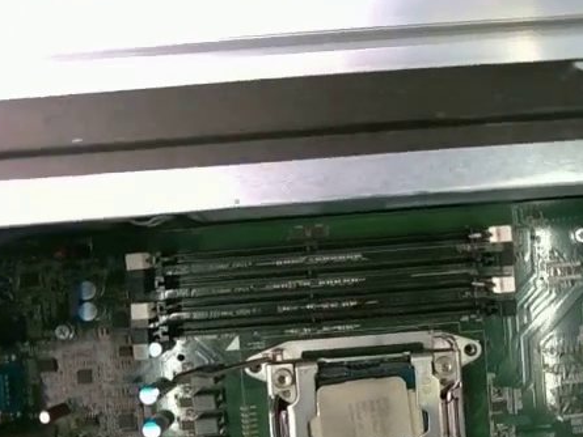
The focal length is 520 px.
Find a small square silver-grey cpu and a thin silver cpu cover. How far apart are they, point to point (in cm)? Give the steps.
Small square silver-grey cpu: at (364, 414), depth: about 21.9 cm
Thin silver cpu cover: at (288, 419), depth: about 22.0 cm
Offset in the image plane: about 3.2 cm
Depth offset = 22.0 - 21.9 = 0.1 cm
Total distance = sqrt(offset in the image plane^2 + depth offset^2) = sqrt(3.2^2 + 0.1^2) = 3.2 cm
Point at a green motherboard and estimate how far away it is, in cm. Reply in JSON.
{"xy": [564, 374], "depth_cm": 22.9}
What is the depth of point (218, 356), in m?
0.23
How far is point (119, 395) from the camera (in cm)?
22.5
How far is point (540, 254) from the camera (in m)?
0.23
